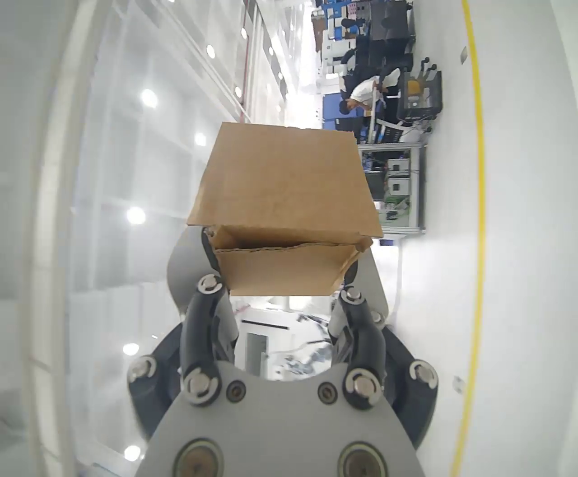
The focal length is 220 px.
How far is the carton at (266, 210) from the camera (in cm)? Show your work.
Physical span ~ 7.9 cm
Edge pixels: (193, 207), (379, 217)
Apparent span = sqrt((379 - 193)**2 + (217 - 207)**2) = 186 px
Distance from the camera = focal length * physical span / apparent span = 220 * 7.9 / 186 = 9.3 cm
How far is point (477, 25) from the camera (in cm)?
151.9
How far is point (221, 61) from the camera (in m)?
5.866
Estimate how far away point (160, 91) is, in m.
4.850
